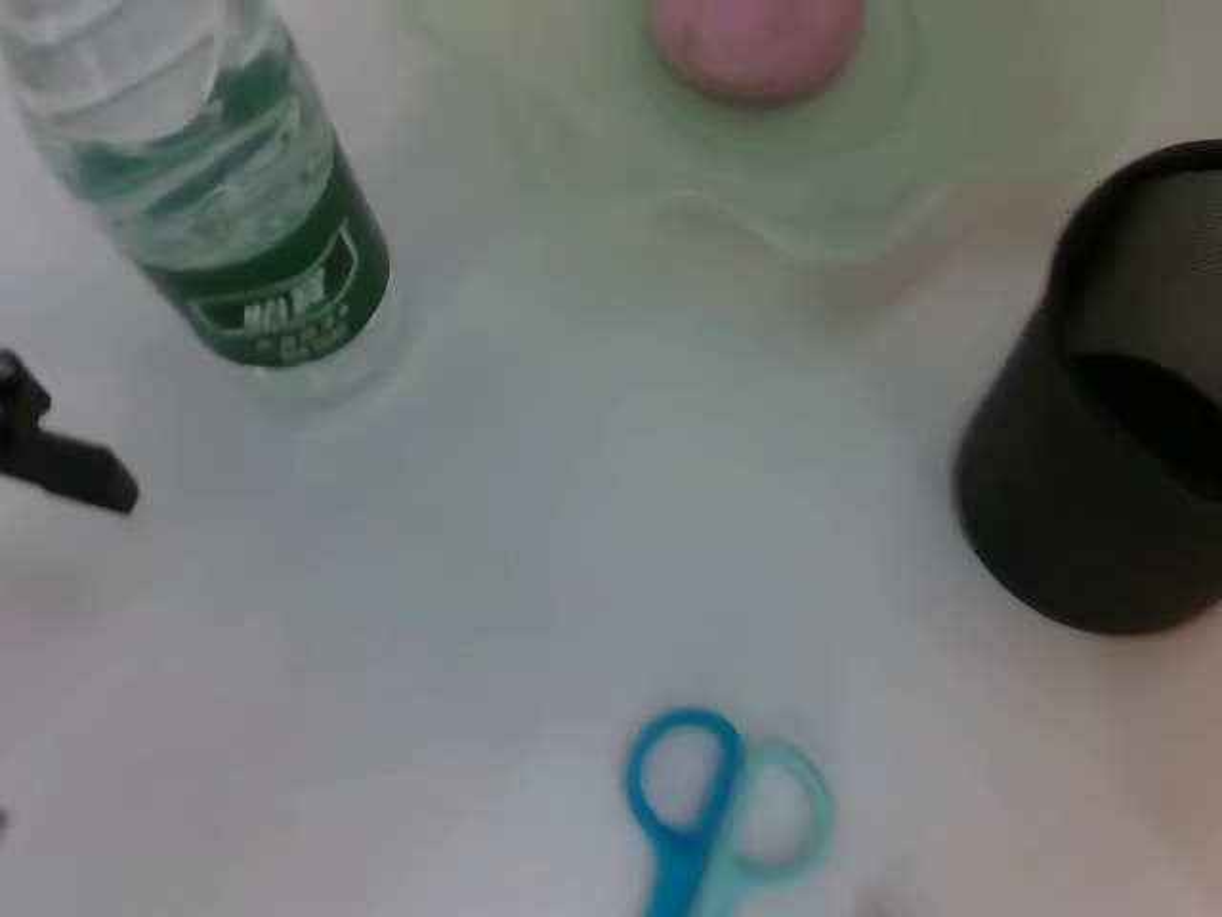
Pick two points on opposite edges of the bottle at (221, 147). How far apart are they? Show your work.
Physical size: about 5.6 cm
Opposite edges: (94, 215), (320, 96)
Apparent size = sqrt((320 - 94)^2 + (215 - 96)^2) = 255 px
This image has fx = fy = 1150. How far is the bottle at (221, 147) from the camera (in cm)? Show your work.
Distance from the camera = focal length * physical size / apparent size = 1150 * 5.6 / 255 = 25.3 cm
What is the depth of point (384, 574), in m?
0.323
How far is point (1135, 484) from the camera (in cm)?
22.5
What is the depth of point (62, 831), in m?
0.302
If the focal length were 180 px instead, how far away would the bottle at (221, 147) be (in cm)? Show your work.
Distance from the camera = focal length * physical size / apparent size = 180 * 5.6 / 255 = 4.0 cm
